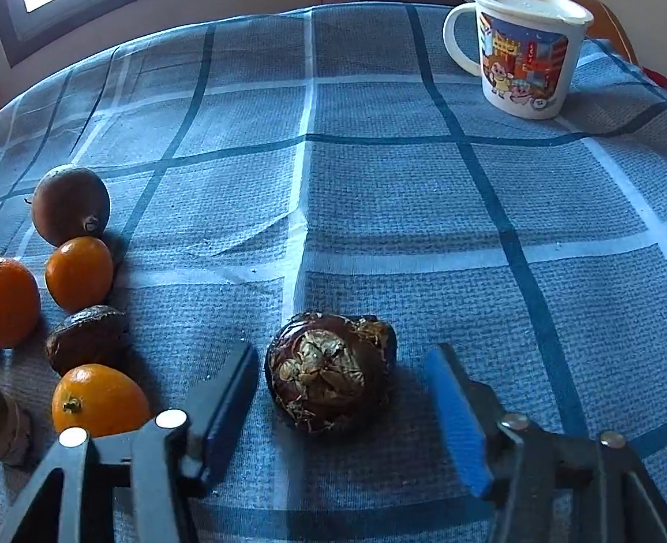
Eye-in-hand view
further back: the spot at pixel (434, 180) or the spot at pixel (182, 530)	The spot at pixel (434, 180).
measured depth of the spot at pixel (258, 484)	10 cm.
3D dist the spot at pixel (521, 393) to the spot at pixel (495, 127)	19 cm.
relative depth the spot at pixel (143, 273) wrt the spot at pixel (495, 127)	-6 cm.
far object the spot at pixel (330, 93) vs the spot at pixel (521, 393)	The spot at pixel (330, 93).
